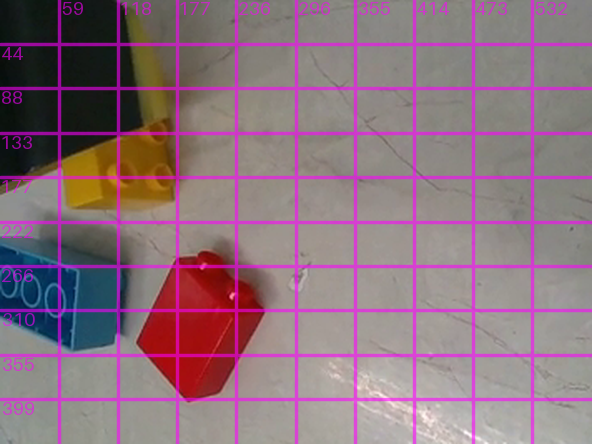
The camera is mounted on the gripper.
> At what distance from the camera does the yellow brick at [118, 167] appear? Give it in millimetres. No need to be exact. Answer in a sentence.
That's 227 millimetres.
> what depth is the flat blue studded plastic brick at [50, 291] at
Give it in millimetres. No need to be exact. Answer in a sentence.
The camera is 252 millimetres from the flat blue studded plastic brick at [50, 291].
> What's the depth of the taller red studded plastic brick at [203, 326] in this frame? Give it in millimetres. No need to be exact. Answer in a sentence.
It's about 213 millimetres away.
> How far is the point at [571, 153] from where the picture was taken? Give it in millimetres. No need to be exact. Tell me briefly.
Close to 159 millimetres.
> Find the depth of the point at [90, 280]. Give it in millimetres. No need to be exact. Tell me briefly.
243 millimetres, roughly.
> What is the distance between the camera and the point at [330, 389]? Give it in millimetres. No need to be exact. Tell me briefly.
About 201 millimetres.
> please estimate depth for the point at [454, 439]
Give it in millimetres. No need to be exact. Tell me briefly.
176 millimetres, roughly.
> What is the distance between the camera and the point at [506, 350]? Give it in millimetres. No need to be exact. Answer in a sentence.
The depth is 168 millimetres.
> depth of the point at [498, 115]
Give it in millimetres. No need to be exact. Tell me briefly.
Somewhere near 171 millimetres.
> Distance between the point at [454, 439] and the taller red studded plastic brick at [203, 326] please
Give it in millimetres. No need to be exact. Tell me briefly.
Best guess: 87 millimetres.
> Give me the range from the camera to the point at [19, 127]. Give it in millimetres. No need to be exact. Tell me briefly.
173 millimetres, roughly.
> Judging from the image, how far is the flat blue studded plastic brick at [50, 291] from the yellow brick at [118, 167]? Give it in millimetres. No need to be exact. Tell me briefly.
Just about 61 millimetres.
